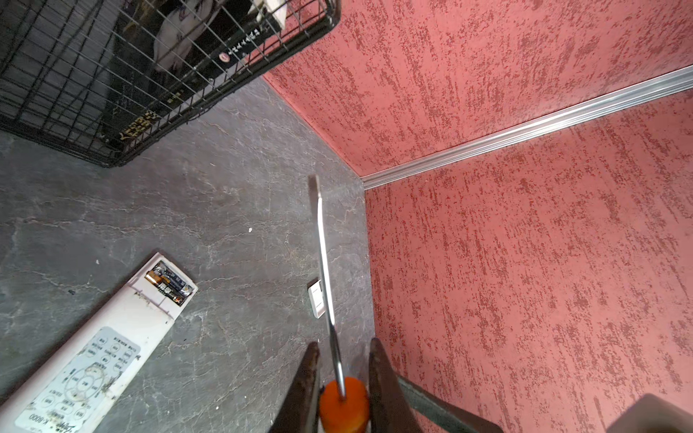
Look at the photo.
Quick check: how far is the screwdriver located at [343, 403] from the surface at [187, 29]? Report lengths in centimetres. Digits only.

24

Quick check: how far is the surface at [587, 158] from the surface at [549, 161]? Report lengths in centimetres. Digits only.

7

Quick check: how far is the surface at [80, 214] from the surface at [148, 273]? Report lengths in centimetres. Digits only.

7

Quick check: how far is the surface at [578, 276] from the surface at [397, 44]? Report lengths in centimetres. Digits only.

62

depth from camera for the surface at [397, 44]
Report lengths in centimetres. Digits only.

44

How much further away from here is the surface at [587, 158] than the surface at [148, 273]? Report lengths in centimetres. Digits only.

37

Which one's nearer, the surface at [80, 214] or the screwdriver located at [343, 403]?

screwdriver located at [343, 403]

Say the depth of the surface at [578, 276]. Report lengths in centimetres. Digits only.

55

